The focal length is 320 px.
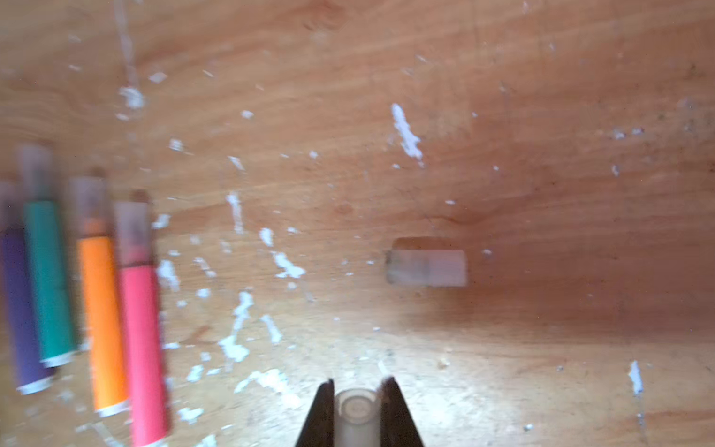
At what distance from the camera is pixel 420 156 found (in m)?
0.15

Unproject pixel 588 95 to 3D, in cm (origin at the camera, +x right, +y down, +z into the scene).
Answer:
(10.2, -5.3, 13.7)

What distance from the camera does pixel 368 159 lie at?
0.16m

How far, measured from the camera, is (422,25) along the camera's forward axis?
0.509 feet

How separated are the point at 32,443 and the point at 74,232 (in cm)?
13.8

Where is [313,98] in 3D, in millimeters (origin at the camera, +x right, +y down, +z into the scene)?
(-24, -63, 169)

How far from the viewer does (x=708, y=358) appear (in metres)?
0.13

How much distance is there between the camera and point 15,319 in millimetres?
209

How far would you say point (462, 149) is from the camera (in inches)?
5.90

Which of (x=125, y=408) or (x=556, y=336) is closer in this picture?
(x=556, y=336)

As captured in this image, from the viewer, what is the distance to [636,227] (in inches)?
5.21

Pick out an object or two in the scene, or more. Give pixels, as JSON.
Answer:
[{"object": "clear pen cap", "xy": [354, 428]}]

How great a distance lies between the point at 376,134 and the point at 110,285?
182 mm

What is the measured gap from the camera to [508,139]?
14.5 centimetres

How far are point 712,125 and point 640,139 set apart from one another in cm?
2.5

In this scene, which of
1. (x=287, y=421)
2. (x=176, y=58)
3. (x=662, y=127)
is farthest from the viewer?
(x=176, y=58)

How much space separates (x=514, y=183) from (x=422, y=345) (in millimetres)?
84

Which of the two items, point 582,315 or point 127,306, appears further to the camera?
point 127,306
